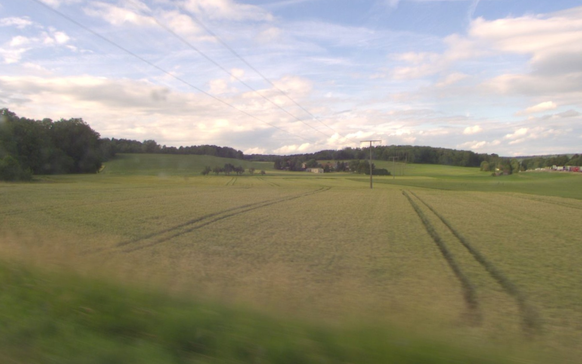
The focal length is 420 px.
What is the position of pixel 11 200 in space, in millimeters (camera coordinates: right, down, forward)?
(-37134, 2300, 53646)

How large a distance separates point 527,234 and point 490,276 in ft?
52.9

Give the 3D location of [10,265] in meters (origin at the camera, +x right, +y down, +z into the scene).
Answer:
(-4.23, 1.21, 6.09)

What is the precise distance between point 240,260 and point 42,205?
3518 cm

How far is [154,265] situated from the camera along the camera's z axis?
22.7m

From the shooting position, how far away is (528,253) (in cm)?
2797

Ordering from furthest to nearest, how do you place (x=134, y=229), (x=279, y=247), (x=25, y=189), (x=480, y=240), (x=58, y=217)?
(x=25, y=189) > (x=58, y=217) > (x=134, y=229) > (x=480, y=240) > (x=279, y=247)

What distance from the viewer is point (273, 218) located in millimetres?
40811

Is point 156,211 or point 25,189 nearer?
point 156,211

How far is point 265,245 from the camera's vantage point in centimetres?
2848

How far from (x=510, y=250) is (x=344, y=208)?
24.9 metres

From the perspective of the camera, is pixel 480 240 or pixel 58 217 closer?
pixel 480 240

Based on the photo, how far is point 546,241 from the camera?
32078 millimetres

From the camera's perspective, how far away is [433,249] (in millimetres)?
27710

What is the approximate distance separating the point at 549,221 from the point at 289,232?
27963 millimetres

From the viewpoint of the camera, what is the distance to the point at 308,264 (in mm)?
23791

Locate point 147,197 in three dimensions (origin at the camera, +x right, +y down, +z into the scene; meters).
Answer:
(-21.39, 2.31, 61.66)

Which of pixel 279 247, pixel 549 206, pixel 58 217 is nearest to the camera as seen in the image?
pixel 279 247

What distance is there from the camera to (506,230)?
3694cm

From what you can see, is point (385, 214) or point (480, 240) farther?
point (385, 214)

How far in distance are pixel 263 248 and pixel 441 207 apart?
36.4 m

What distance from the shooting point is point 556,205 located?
65097 mm

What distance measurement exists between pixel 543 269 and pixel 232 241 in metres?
18.5
